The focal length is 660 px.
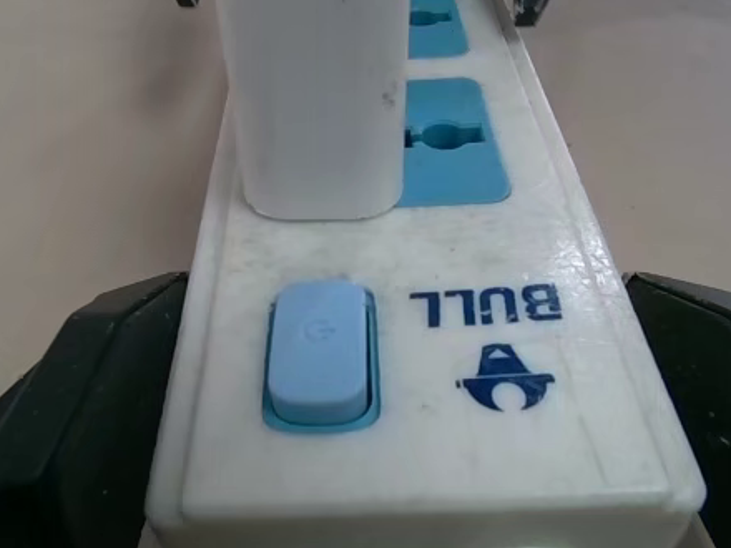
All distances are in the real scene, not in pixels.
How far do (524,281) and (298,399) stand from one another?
0.107 feet

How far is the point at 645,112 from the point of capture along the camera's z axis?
0.527 ft

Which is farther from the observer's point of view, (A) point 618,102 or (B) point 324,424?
(A) point 618,102

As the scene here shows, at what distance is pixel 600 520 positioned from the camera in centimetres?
6.6

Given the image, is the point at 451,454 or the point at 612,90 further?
the point at 612,90

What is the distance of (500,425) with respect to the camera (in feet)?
0.229

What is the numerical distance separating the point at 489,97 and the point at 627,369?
54 mm

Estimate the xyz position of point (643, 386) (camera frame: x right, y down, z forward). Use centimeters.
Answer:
(3.0, 1.2, 7.1)

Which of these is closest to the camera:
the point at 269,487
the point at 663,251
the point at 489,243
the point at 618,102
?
the point at 269,487

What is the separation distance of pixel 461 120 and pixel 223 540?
0.069m

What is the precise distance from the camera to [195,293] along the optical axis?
83 millimetres

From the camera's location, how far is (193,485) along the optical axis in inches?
2.57

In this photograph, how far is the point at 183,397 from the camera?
72 mm

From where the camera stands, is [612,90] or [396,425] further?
[612,90]

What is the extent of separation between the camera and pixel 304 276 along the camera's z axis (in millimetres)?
84

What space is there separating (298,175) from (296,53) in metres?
0.017

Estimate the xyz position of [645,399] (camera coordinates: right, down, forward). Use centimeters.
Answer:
(2.9, 1.3, 7.0)

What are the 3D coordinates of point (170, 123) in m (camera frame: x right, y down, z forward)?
(-0.049, -0.038, 0.161)

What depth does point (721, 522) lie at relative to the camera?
7.8cm

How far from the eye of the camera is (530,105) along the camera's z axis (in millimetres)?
108

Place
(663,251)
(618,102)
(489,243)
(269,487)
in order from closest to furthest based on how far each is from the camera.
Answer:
(269,487)
(489,243)
(663,251)
(618,102)
